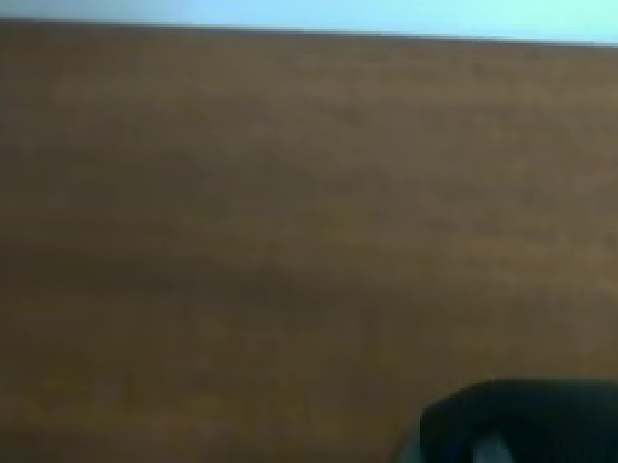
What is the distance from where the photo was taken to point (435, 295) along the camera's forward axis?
23.4 centimetres

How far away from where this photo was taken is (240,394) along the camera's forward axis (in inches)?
8.99

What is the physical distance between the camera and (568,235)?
0.237 meters

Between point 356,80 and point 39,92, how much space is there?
0.369ft

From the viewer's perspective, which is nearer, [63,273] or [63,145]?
[63,273]

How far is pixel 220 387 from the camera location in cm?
23.1

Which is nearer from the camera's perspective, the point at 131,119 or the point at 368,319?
the point at 368,319

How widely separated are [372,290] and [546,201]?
2.48 inches

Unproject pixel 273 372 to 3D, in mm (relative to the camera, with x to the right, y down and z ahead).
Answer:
(-9, 40, 230)

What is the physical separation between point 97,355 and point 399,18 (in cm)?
15.1

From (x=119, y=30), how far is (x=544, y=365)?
20.1 cm

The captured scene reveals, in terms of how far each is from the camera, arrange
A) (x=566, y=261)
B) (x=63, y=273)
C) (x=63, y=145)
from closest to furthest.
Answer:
(x=566, y=261)
(x=63, y=273)
(x=63, y=145)

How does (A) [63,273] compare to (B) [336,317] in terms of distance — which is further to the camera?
(A) [63,273]

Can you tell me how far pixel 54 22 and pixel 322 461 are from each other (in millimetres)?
200

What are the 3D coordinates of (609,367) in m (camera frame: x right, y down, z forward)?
(0.085, 0.039, 0.214)

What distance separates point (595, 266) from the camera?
23.0 cm

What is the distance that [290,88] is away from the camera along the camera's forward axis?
11.17 inches

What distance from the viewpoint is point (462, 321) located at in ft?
0.748

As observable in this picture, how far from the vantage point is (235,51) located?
29.6 cm

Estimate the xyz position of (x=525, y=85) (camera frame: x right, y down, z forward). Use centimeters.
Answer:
(7.7, -5.2, 27.0)

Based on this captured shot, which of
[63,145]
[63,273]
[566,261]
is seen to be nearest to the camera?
[566,261]

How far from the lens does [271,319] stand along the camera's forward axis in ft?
0.783

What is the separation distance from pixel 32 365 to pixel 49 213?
5.2 centimetres
